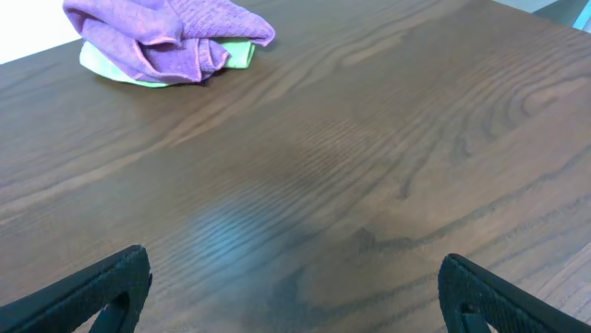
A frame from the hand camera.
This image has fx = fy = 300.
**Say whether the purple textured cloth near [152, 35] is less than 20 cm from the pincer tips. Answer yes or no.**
no

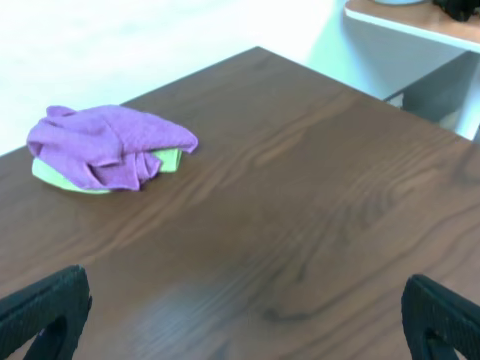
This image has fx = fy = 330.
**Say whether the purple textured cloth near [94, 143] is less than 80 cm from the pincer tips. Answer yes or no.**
yes

